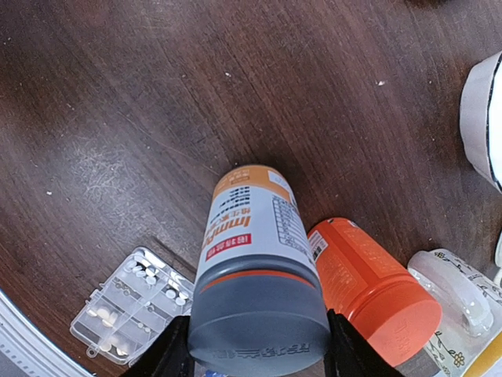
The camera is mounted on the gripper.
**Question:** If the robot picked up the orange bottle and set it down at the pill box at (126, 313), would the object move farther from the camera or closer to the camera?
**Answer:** farther

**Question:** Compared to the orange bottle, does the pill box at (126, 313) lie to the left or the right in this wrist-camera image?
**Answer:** left

